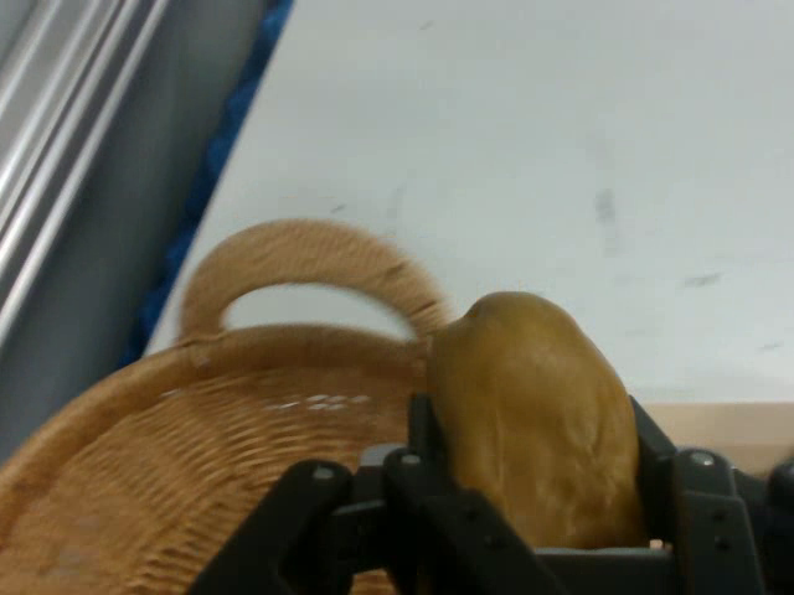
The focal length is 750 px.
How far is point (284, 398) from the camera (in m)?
0.314
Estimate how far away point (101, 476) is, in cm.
30.7
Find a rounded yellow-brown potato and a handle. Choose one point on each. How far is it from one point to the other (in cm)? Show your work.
Rounded yellow-brown potato: pixel (534, 408), depth ≈ 14.9 cm
Handle: pixel (285, 251), depth ≈ 25.6 cm
Gap across the image ≈ 7.5 cm
Depth gap = 25.6 − 14.9 = 10.7 cm
Straight-line distance = √(gap across the image² + depth gap²) = √(7.5² + 10.7²) = 13.1 cm
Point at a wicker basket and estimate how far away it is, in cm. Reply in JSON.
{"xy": [137, 482], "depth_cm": 31.8}
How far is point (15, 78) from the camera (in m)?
0.451
